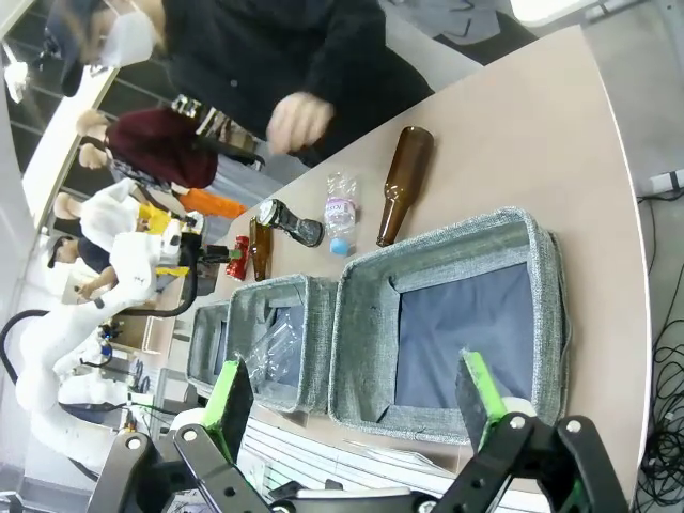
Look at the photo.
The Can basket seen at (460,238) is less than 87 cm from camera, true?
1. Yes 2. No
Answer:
1
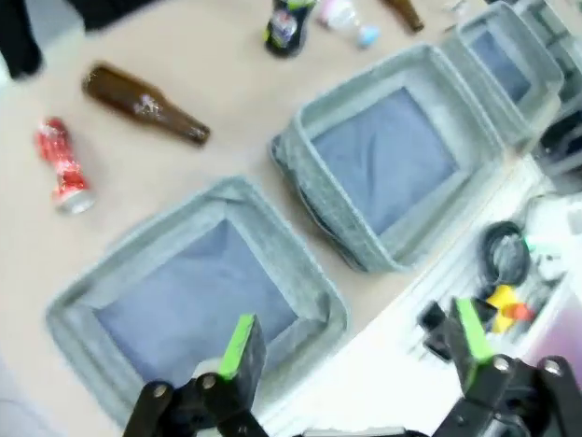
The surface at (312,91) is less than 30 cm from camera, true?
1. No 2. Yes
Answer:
1
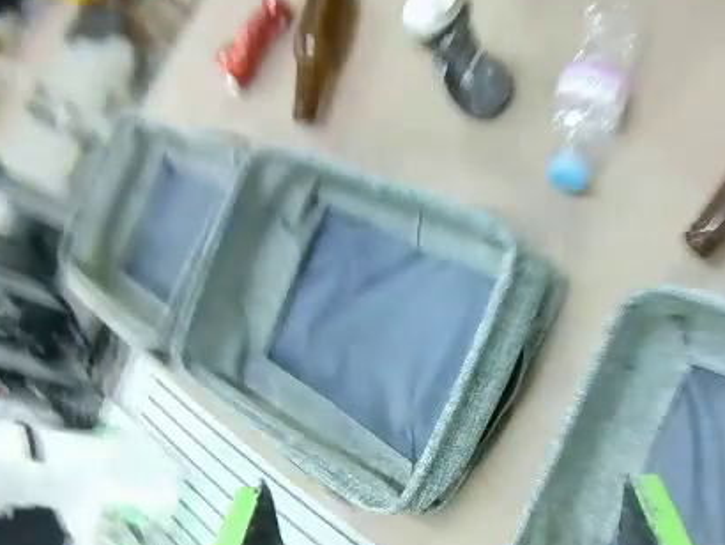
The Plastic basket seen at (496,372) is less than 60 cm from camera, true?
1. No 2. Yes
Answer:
2
